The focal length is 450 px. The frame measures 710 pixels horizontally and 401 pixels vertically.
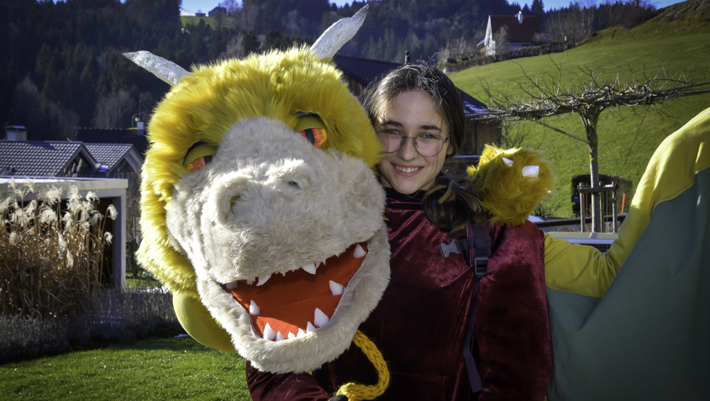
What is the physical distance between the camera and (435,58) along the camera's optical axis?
2.32m

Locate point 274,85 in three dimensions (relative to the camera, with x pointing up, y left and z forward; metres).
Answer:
(0.31, 0.22, 1.22)

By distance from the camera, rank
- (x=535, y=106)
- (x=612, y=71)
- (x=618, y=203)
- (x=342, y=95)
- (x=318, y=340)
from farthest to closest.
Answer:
1. (x=612, y=71)
2. (x=618, y=203)
3. (x=535, y=106)
4. (x=342, y=95)
5. (x=318, y=340)

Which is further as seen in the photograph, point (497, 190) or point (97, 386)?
point (97, 386)

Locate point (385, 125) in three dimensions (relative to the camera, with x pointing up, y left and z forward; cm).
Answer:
(26, -11, 158)

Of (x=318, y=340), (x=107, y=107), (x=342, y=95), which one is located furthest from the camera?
(x=107, y=107)

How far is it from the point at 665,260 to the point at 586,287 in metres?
0.23

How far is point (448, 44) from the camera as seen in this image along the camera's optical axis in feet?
161

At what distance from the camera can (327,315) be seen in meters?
1.12

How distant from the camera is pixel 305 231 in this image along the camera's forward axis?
1.01 metres

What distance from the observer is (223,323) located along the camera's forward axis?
113 cm

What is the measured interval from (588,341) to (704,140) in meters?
0.65

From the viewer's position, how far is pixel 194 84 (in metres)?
1.25

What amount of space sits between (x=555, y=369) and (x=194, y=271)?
1.12m

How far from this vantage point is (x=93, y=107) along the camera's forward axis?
48.7m

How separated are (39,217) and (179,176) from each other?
552cm

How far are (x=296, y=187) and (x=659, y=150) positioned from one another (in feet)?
3.62

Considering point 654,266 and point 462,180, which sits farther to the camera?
point 462,180

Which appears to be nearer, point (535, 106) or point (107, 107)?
point (535, 106)

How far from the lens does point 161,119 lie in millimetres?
1195

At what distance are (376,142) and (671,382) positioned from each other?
110cm

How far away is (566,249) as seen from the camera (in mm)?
1456

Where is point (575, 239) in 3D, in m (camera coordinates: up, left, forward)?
(-0.37, -2.10, 4.30)
